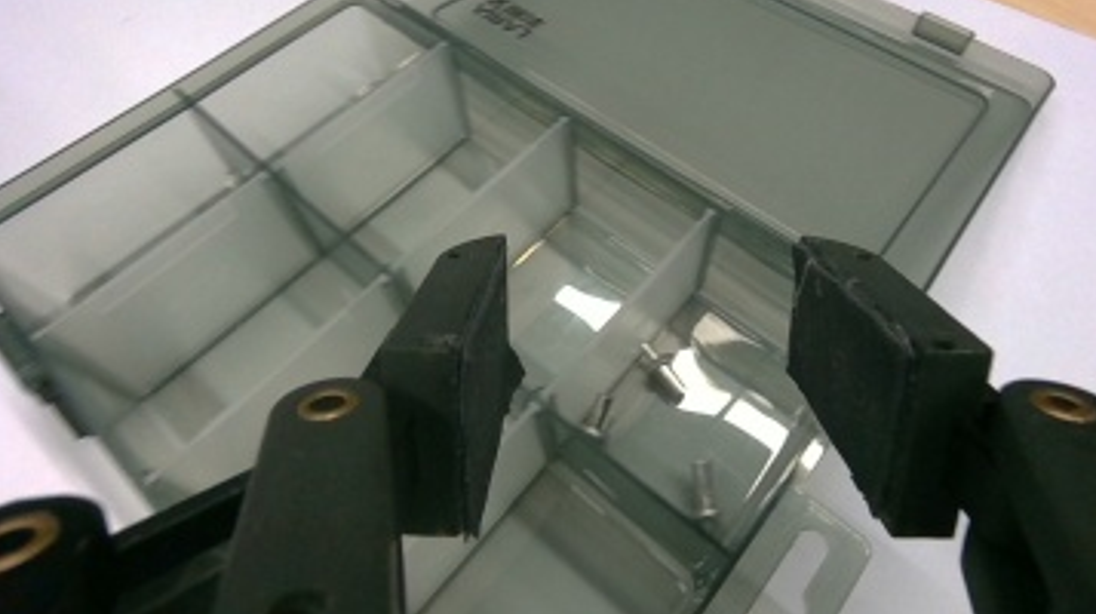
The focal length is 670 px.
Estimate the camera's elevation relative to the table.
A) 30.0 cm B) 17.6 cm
B)
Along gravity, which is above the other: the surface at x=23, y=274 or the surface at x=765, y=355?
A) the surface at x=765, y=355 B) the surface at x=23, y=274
B)
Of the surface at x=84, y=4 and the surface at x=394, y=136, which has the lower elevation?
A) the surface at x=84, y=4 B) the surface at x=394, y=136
A)
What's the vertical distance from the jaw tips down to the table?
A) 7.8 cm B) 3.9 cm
A)
